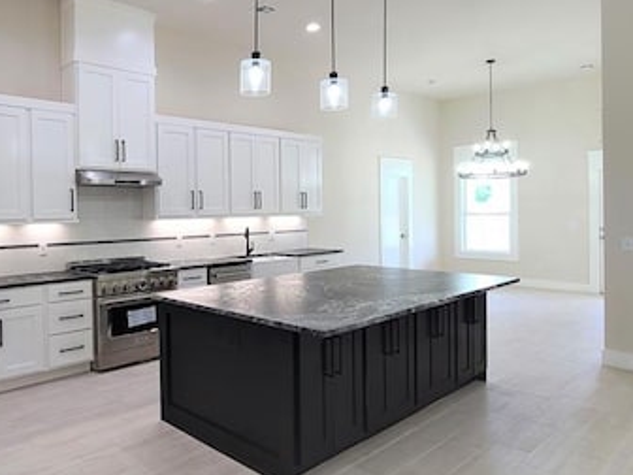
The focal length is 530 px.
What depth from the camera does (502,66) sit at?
8.20 meters

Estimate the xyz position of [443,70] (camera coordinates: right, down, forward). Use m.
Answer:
(1.79, -2.47, 8.21)

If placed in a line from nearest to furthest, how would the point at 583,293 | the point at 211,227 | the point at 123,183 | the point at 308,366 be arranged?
the point at 308,366 < the point at 123,183 < the point at 211,227 < the point at 583,293

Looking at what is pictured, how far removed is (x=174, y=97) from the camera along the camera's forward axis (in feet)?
19.1

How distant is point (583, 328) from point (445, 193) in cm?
429

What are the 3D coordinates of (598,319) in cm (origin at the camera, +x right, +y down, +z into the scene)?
(332, 98, 727)

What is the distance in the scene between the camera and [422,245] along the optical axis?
10.1 metres

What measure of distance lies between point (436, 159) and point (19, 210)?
26.2 ft

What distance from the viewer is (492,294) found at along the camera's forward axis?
8.95 meters

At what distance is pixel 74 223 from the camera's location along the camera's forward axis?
465 centimetres

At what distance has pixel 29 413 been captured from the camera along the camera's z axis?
11.5 feet

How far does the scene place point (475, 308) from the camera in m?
4.63

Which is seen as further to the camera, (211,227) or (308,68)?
(308,68)

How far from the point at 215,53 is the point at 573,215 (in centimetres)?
633

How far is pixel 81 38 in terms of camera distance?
4.50m

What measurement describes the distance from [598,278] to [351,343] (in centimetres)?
722

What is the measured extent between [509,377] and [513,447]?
1.43m

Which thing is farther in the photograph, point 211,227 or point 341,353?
point 211,227

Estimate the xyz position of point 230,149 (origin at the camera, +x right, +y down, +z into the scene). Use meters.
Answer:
(-1.02, -1.02, 6.05)

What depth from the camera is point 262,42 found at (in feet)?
20.9

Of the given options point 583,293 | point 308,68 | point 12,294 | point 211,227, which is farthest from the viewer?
point 583,293

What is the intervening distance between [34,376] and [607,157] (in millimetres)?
5271
